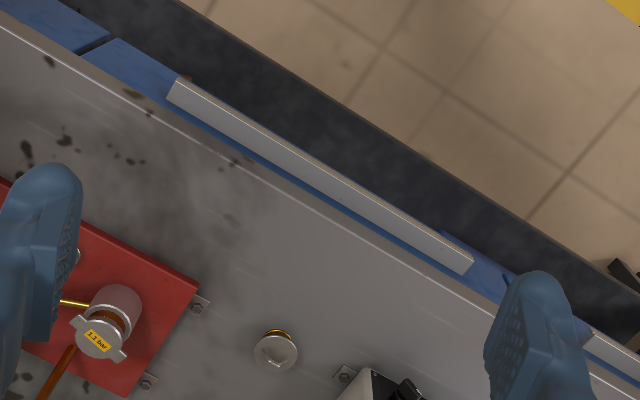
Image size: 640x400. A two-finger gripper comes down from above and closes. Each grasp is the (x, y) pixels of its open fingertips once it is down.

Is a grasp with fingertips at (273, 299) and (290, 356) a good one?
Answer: No

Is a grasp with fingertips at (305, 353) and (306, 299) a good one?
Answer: No

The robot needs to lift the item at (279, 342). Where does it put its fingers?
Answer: [[246, 345], [306, 352]]

